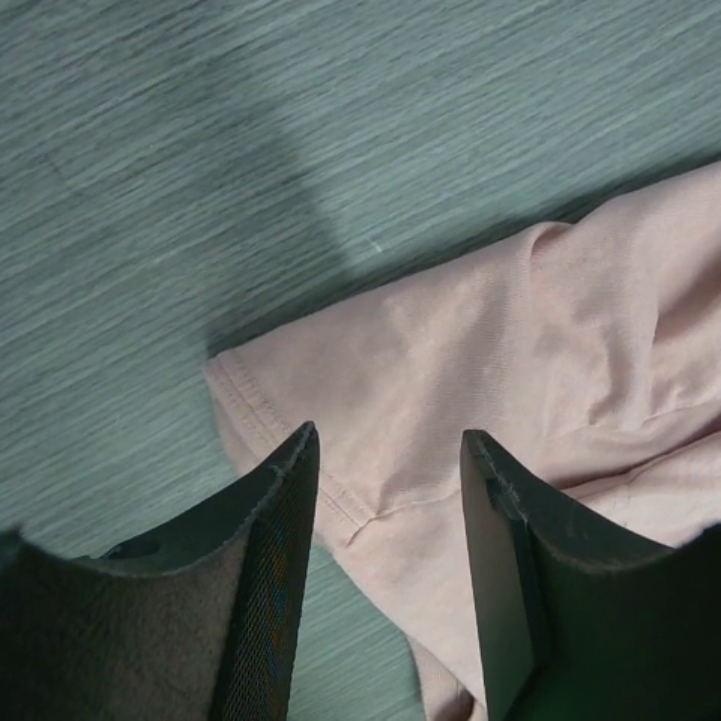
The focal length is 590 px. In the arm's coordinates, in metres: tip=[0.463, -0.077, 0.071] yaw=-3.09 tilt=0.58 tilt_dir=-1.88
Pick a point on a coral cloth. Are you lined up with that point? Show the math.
Coral cloth: at (667, 346)
Spot straight below the gripper: (369, 387)
Offset right in the picture ≈ 0.109 m
Offset up in the picture ≈ 0.003 m
Picture right, in the arm's axes = (cos(yaw), sin(yaw)) = (cos(-3.09), sin(-3.09)) = (-0.999, -0.052)
Picture up, in the arm's axes = (-sin(yaw), cos(yaw)) = (0.052, -0.999)
Move = offset right · picture right + offset up · picture up = 0.109 · (-0.999, -0.052) + 0.003 · (0.052, -0.999) = (-0.109, -0.009) m
Target = tip + move = (0.463, -0.077) + (-0.109, -0.009) = (0.354, -0.086) m
Length of the move = √((-0.109)² + (-0.009)²) = 0.109 m
Lined up (within 0.02 m)? 0.109 ≥ 0.02, so no
